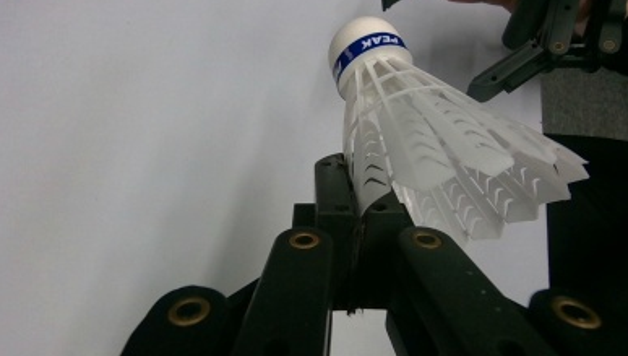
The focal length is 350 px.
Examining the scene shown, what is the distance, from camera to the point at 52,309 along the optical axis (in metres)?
0.219

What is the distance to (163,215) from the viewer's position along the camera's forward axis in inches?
9.67

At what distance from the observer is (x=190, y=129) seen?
27.2cm

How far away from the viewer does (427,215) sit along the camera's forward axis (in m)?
0.100

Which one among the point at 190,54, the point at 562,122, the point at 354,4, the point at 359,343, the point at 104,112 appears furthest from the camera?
the point at 562,122

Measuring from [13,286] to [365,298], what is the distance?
25.0 centimetres

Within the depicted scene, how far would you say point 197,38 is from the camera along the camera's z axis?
0.305 metres

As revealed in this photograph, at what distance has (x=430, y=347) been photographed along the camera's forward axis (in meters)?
0.064

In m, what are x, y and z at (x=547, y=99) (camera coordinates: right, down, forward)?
(0.719, -0.240, 1.079)

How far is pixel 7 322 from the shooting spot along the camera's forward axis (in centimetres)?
21.5

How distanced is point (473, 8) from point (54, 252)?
15.83 inches

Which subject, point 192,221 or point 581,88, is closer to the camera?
point 192,221

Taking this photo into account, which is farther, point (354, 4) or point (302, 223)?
point (354, 4)

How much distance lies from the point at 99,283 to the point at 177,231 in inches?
2.24

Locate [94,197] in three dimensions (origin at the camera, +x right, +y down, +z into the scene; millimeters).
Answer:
(-155, 14, 247)

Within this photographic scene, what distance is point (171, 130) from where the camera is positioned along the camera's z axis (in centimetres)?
27.0

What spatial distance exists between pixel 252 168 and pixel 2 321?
18.0cm

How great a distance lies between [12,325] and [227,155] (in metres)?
0.169

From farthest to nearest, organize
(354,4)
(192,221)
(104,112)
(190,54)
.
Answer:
(354,4), (190,54), (104,112), (192,221)

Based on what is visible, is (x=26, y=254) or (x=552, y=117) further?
(x=552, y=117)

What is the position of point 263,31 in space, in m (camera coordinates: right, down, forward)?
(-0.045, -0.130, 0.311)

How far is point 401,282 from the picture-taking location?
0.071 meters

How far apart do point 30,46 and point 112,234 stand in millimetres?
190
